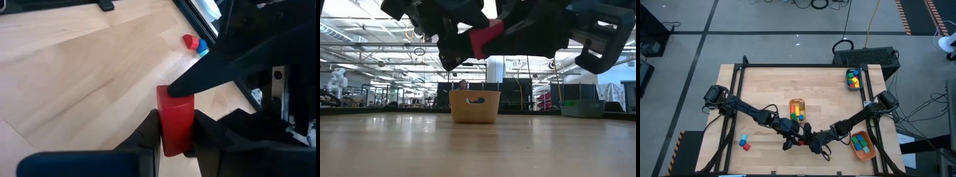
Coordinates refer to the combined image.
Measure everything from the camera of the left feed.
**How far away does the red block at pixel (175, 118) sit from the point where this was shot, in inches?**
3.3

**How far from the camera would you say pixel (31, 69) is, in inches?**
5.9

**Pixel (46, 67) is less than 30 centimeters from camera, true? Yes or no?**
yes

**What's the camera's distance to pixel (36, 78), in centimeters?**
15.0

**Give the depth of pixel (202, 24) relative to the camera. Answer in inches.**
18.5

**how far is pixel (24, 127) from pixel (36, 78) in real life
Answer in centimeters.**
4.7

